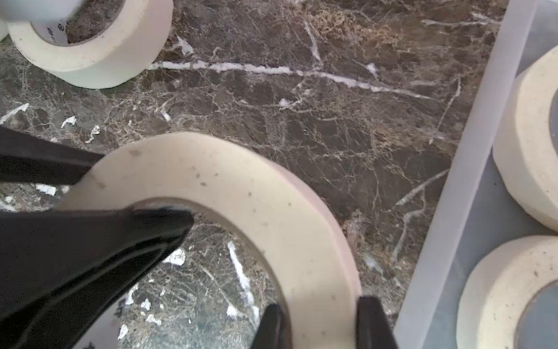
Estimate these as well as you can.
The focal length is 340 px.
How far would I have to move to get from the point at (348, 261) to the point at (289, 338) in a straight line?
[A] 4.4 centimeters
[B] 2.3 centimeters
B
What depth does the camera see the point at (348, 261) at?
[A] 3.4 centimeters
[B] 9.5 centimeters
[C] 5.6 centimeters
B
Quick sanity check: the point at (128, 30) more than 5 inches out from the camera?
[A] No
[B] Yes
B
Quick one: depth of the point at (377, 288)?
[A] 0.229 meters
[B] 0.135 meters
A
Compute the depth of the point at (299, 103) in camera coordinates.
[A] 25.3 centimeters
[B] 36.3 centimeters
A
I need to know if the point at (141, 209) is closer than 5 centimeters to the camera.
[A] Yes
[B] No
B
